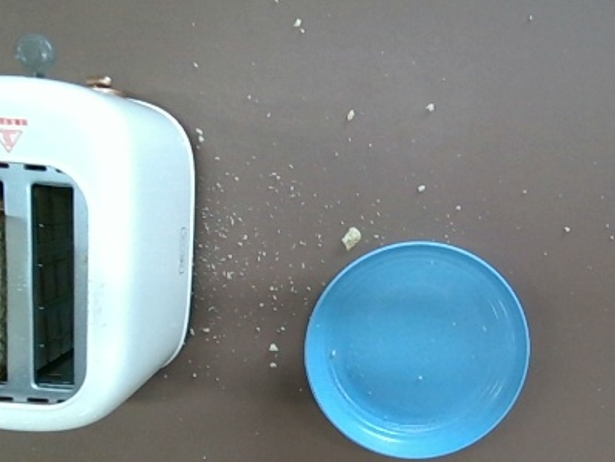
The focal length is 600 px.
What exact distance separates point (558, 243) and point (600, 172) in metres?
0.07

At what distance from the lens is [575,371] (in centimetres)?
52.6

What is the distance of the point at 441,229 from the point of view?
524mm

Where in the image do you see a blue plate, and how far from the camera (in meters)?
(416,348), 0.529 meters

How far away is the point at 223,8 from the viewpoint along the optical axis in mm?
520

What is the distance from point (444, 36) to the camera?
1.668 ft

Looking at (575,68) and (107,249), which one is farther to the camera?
(575,68)

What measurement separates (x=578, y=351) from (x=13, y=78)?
489 mm

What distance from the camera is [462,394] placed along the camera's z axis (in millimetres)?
528

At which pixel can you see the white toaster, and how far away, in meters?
(129, 226), 0.390 meters

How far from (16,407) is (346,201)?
0.29 m

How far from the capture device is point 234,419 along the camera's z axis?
553 millimetres

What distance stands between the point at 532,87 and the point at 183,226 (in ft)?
1.03

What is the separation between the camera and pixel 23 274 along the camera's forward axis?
38.9 centimetres

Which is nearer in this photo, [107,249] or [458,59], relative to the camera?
[107,249]

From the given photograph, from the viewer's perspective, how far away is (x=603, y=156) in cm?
50.7

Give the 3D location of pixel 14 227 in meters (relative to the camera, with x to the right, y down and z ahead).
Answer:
(-0.176, -0.001, 0.386)

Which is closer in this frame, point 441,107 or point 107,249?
point 107,249

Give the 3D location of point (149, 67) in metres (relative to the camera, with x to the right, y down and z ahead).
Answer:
(-0.129, -0.135, 0.528)
